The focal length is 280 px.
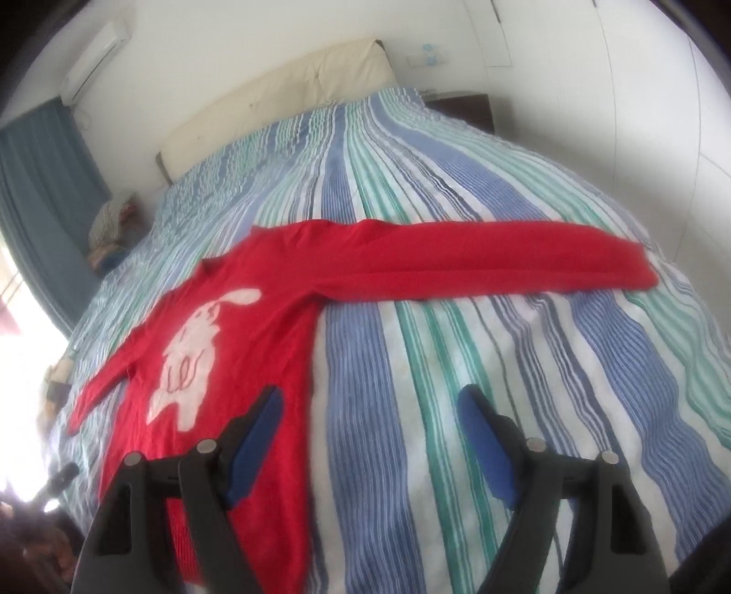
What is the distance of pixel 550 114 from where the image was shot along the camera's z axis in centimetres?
87.0

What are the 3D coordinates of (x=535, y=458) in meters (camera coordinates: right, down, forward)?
(0.047, 0.041, 0.062)

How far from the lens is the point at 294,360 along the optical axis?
0.231m

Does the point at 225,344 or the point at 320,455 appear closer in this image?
the point at 320,455

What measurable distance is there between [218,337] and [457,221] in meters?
0.306

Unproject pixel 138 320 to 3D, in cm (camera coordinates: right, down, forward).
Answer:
(-49.9, 1.6, 45.5)

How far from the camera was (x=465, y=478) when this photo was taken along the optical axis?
0.135 meters

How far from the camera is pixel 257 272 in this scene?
0.361m

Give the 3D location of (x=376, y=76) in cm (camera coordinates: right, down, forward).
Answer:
(3.9, -130.4, 114.2)

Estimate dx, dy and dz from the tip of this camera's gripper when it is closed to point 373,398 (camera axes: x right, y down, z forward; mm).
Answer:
(2, 24, 63)

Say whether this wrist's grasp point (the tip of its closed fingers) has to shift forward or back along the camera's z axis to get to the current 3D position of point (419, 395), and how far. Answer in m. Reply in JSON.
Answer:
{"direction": "forward", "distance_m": 0.053}

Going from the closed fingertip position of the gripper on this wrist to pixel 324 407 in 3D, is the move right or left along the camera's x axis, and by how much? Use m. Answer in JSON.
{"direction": "left", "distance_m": 0.035}

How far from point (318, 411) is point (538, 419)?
15.5cm

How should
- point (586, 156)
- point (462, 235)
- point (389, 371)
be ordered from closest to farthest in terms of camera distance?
1. point (389, 371)
2. point (462, 235)
3. point (586, 156)

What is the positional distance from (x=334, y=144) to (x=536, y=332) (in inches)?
38.71

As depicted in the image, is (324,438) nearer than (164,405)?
Yes

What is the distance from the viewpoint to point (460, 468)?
5.50 inches

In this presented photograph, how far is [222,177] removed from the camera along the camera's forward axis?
4.019 ft

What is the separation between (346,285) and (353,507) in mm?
197

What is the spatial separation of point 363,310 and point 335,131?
45.56 inches

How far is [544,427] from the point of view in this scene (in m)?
0.139

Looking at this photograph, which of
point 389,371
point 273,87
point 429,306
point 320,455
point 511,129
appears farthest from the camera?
point 511,129

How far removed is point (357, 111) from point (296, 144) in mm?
340

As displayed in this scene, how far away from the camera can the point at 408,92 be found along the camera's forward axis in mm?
1109

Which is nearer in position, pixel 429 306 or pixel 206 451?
pixel 206 451

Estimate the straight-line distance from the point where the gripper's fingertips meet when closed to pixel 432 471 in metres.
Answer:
0.069

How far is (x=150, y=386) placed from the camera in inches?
11.32
